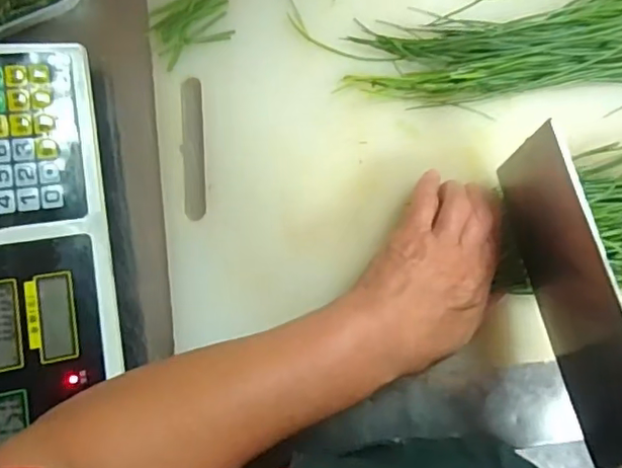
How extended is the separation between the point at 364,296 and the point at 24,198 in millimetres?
237

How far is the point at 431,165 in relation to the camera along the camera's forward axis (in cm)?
41.8

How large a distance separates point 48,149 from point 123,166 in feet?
0.25

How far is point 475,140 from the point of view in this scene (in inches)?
16.39

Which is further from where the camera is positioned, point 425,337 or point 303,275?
point 303,275

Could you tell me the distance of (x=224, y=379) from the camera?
12.85 inches

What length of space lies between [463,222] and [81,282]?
257 mm

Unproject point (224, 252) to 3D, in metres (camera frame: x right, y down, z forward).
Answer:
(-0.064, 0.012, 0.423)

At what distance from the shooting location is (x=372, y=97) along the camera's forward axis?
41.8cm

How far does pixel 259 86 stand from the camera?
424 millimetres

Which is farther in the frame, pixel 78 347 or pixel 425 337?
pixel 78 347

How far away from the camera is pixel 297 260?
427mm

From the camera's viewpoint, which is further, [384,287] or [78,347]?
[78,347]

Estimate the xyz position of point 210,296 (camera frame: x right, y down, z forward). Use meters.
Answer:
(-0.072, 0.042, 0.422)

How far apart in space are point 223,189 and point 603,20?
0.29 meters

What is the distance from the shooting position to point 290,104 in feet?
1.38

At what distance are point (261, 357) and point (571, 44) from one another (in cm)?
30.2

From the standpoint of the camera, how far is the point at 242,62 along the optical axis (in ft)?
1.40

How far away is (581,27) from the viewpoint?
0.41 metres

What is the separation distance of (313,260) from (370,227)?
48 millimetres

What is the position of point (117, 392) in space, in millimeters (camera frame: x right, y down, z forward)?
(-102, 81, 315)
